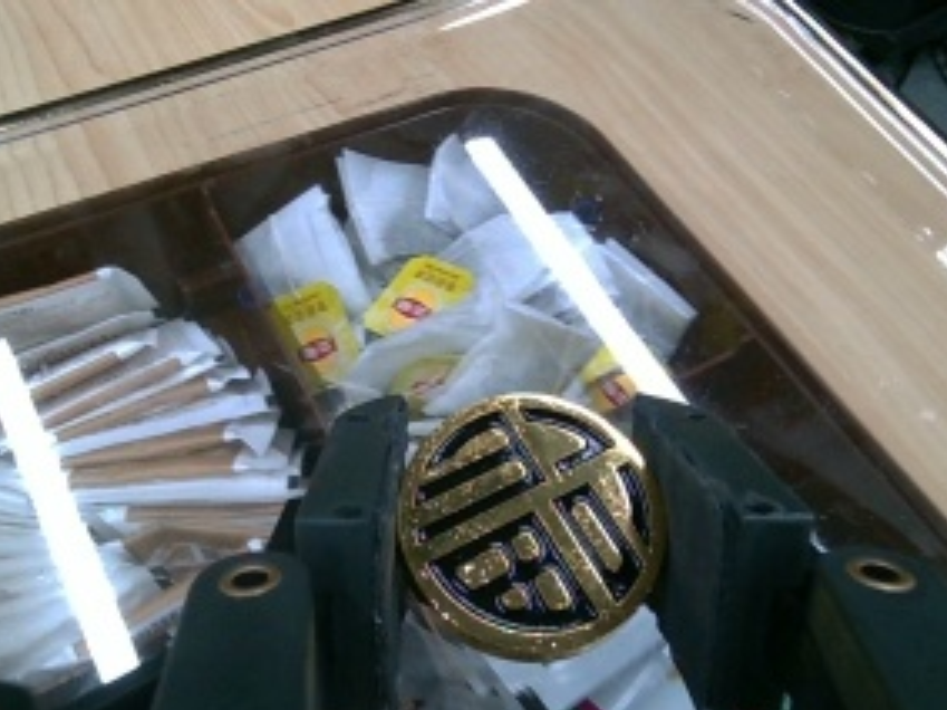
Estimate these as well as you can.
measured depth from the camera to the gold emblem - 9.1 centimetres
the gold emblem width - 3.2 centimetres
